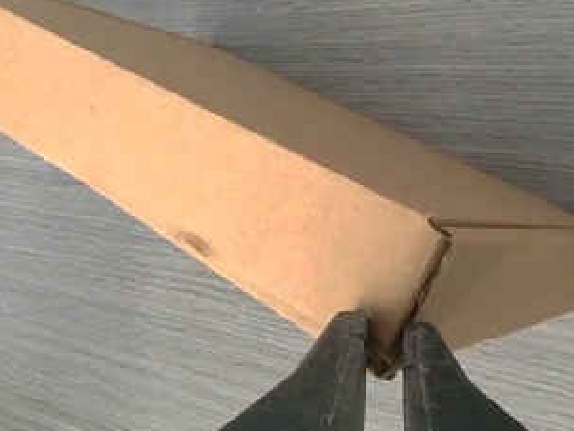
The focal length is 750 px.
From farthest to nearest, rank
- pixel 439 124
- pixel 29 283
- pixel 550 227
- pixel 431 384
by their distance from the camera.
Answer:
pixel 29 283
pixel 439 124
pixel 550 227
pixel 431 384

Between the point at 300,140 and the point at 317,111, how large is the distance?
0.07 metres

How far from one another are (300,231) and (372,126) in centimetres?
12.5

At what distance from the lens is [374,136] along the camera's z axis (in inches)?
9.67

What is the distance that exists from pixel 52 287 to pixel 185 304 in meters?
0.10

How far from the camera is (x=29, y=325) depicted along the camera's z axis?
0.44m

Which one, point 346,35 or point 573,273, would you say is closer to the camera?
point 573,273

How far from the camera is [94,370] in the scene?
410 mm

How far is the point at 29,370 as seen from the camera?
17.54 inches

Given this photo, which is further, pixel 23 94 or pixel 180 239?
pixel 23 94

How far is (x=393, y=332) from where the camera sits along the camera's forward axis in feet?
0.46

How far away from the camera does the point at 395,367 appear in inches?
5.60

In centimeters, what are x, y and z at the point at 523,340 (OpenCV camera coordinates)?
(8.5, 4.5, 25.9)

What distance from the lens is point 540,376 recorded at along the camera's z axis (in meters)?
0.26

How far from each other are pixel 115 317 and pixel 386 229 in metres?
0.28

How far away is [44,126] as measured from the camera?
0.675 ft

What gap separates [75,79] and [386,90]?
0.436 feet

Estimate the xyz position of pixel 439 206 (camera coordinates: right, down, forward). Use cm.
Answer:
(3.2, -0.2, 15.4)

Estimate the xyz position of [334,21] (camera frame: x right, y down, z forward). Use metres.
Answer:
(0.020, -0.079, 0.308)

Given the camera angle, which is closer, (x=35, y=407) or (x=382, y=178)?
(x=382, y=178)

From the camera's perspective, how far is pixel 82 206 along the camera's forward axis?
1.348ft

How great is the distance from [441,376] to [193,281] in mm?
265

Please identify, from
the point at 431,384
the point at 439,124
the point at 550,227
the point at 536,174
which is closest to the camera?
the point at 431,384
